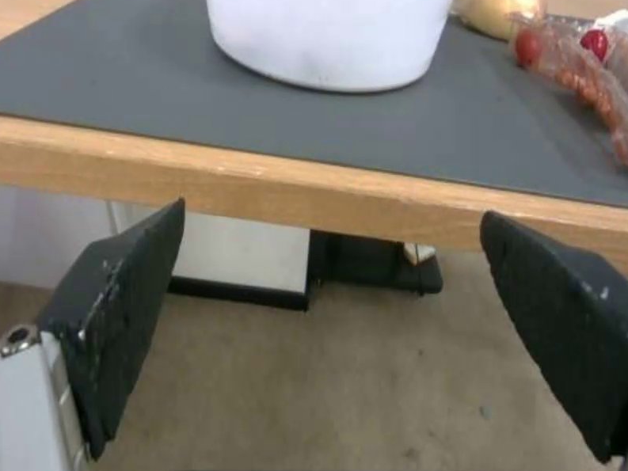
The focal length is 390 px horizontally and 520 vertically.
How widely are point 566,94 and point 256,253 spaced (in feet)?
2.886

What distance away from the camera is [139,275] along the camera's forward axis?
3.79 inches

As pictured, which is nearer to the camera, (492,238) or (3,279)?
(492,238)

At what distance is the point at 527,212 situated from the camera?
211mm

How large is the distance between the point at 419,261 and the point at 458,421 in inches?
16.69

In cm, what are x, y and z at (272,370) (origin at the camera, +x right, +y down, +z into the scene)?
(-11.2, 26.9, 103.0)

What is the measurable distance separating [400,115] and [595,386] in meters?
0.201

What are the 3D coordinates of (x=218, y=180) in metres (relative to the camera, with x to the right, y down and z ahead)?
(-0.053, -0.023, 0.210)

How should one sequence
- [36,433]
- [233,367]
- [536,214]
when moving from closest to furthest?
[36,433]
[536,214]
[233,367]

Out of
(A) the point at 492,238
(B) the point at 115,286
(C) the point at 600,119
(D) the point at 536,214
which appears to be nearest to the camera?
(B) the point at 115,286

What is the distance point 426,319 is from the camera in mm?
1195

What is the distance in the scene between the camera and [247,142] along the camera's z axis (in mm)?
222

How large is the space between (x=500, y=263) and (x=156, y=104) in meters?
0.207

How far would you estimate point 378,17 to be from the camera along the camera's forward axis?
247mm

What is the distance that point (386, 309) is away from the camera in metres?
1.198

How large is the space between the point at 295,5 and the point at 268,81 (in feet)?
0.162

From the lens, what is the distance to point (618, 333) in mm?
78

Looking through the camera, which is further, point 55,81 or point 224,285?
point 224,285

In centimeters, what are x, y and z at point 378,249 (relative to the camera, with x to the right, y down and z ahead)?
(21.9, 3.4, 131.4)

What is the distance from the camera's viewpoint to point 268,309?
1152 mm

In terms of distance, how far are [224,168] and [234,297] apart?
985mm

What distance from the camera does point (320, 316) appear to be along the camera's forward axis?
1156 mm

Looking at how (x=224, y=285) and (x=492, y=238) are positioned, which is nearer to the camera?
(x=492, y=238)
